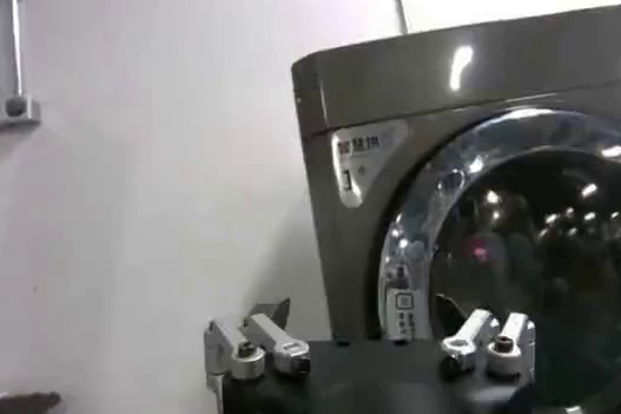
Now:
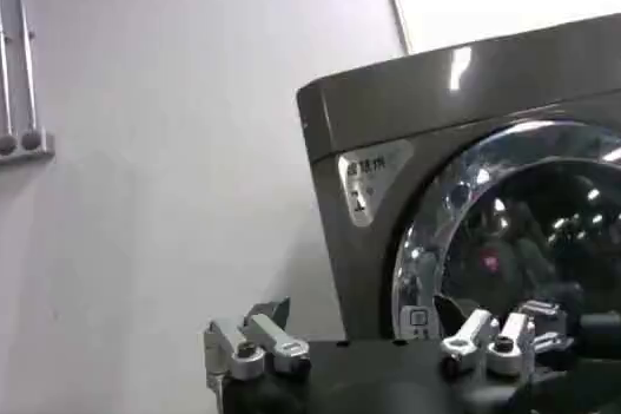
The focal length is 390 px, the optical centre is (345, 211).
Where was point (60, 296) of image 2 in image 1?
[40, 269]
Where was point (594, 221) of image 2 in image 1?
[586, 217]
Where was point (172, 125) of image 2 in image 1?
[164, 100]
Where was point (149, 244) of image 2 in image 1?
[134, 220]
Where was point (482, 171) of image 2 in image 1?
[477, 158]
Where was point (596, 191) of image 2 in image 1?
[591, 186]
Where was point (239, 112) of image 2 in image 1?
[233, 91]
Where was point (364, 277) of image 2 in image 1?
[350, 259]
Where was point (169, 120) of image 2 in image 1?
[160, 95]
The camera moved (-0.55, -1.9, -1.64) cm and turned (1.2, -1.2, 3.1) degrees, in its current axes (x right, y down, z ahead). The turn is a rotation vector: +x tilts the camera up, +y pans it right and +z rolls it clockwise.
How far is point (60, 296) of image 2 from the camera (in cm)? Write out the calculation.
Match in image 1: (40, 269)
Lens distortion: small
Without the rotation = (40, 269) rotated by (-1.2, 1.2, -3.1) degrees = (56, 292)
Disparity in x = 56 - 60 = -4 px, too small to triangulate
Estimated depth ~ 136.5 cm
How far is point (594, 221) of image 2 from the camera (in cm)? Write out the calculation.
Match in image 1: (586, 217)
Lens distortion: small
Without the rotation = (586, 217) rotated by (-1.2, 1.2, -3.1) degrees = (598, 212)
Disparity in y = 212 - 221 = -9 px, too small to triangulate
Estimated depth ~ 63.4 cm
